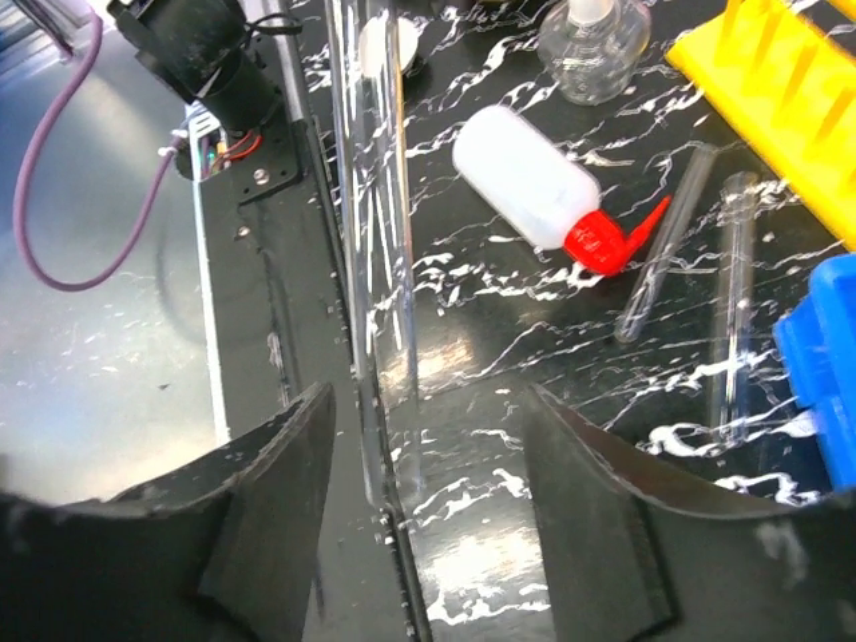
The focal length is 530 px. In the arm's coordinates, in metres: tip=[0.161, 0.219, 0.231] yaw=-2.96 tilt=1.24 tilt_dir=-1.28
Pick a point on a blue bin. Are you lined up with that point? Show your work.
Blue bin: at (819, 375)
Spot straight below the gripper: (531, 464)
Offset right in the picture ≈ 0.160 m
Offset up in the picture ≈ 0.035 m
Picture right, in the arm's axes = (cos(yaw), sin(yaw)) = (cos(-2.96), sin(-2.96)) = (-0.984, -0.181)
Picture up, in the arm's axes = (-sin(yaw), cos(yaw)) = (0.181, -0.984)
Move = offset right * picture right + offset up * picture up = 0.160 * (-0.984, -0.181) + 0.035 * (0.181, -0.984) = (-0.151, -0.063) m
Goal = tip + move = (0.161, 0.219) + (-0.151, -0.063) = (0.010, 0.156) m
Distance to move = sqrt((-0.151)^2 + (-0.063)^2) = 0.164 m
Lined up (within 0.02 m)? 0.164 >= 0.02, so no
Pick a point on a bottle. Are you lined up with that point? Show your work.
Bottle: at (593, 40)
Spot straight below the gripper: (531, 464)
Offset right in the picture ≈ 0.072 m
Offset up in the picture ≈ 0.277 m
Picture right, in the arm's axes = (cos(yaw), sin(yaw)) = (cos(-2.96), sin(-2.96)) = (-0.984, -0.181)
Picture up, in the arm's axes = (-sin(yaw), cos(yaw)) = (0.181, -0.984)
Move = offset right * picture right + offset up * picture up = 0.072 * (-0.984, -0.181) + 0.277 * (0.181, -0.984) = (-0.021, -0.286) m
Goal = tip + move = (0.161, 0.219) + (-0.021, -0.286) = (0.140, -0.067) m
Distance to move = sqrt((-0.021)^2 + (-0.286)^2) = 0.287 m
Lined up (within 0.02 m)? 0.287 >= 0.02, so no
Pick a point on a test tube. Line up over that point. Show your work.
Test tube: at (673, 228)
Spot straight below the gripper: (531, 464)
Offset right in the picture ≈ 0.109 m
Offset up in the picture ≈ 0.150 m
Picture right, in the arm's axes = (cos(yaw), sin(yaw)) = (cos(-2.96), sin(-2.96)) = (-0.984, -0.181)
Picture up, in the arm's axes = (-sin(yaw), cos(yaw)) = (0.181, -0.984)
Move = offset right * picture right + offset up * picture up = 0.109 * (-0.984, -0.181) + 0.150 * (0.181, -0.984) = (-0.080, -0.167) m
Goal = tip + move = (0.161, 0.219) + (-0.080, -0.167) = (0.081, 0.052) m
Distance to move = sqrt((-0.080)^2 + (-0.167)^2) = 0.185 m
Lined up to begin with (within 0.02 m)? 0.185 >= 0.02, so no
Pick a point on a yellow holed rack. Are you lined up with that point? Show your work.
Yellow holed rack: at (780, 80)
Spot straight below the gripper: (531, 464)
Offset right in the picture ≈ 0.184 m
Offset up in the picture ≈ 0.232 m
Picture right, in the arm's axes = (cos(yaw), sin(yaw)) = (cos(-2.96), sin(-2.96)) = (-0.984, -0.181)
Picture up, in the arm's axes = (-sin(yaw), cos(yaw)) = (0.181, -0.984)
Move = offset right * picture right + offset up * picture up = 0.184 * (-0.984, -0.181) + 0.232 * (0.181, -0.984) = (-0.139, -0.262) m
Goal = tip + move = (0.161, 0.219) + (-0.139, -0.262) = (0.022, -0.043) m
Distance to move = sqrt((-0.139)^2 + (-0.262)^2) = 0.297 m
Lined up (within 0.02 m)? 0.297 >= 0.02, so no
